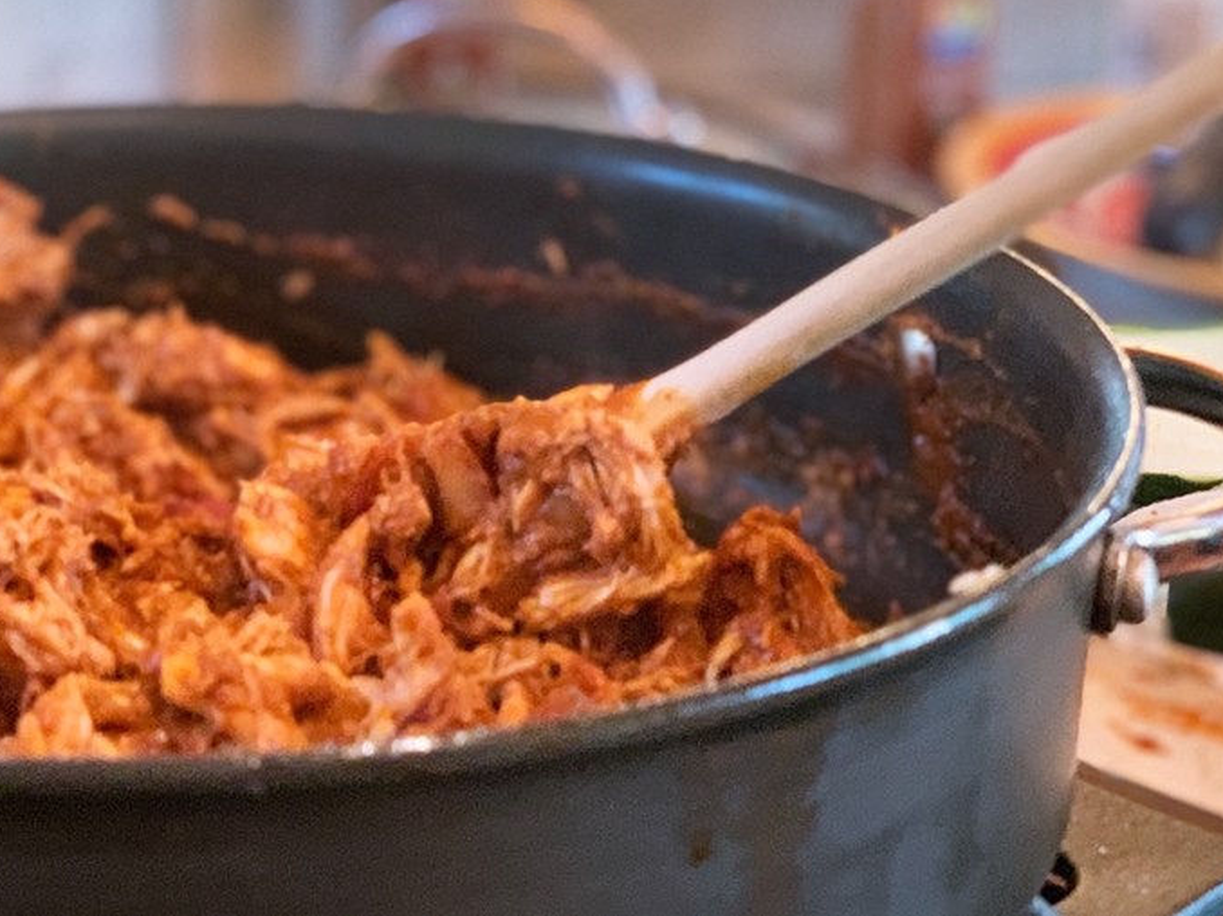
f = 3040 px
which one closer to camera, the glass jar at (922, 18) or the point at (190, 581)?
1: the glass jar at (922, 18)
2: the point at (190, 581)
2
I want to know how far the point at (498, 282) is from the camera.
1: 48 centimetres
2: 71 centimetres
2
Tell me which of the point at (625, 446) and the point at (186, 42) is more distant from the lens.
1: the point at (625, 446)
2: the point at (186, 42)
2
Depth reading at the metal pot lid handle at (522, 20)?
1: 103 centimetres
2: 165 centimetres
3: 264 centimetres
1
